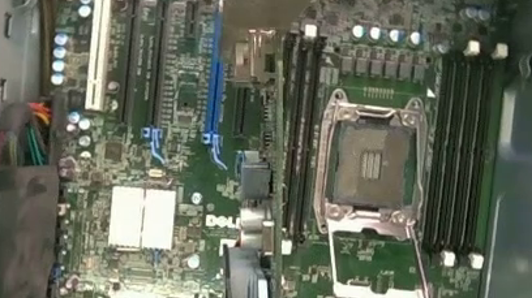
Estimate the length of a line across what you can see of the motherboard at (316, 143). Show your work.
Actual size ≈ 30.3 cm
Opposite edges: (68, 116), (493, 163)
Apparent size = √((493 − 68)² + (163 − 116)²) = 428 px
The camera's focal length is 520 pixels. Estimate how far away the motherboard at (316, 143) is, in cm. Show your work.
Depth = focal length × actual size ÷ apparent size = 520 × 30.3 ÷ 428 = 36.8 cm
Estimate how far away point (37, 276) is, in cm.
31.3
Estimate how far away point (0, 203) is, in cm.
24.9
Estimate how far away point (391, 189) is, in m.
0.36
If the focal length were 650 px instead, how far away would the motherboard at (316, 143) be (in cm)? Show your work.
Depth = focal length × actual size ÷ apparent size = 650 × 30.3 ÷ 428 = 46.0 cm
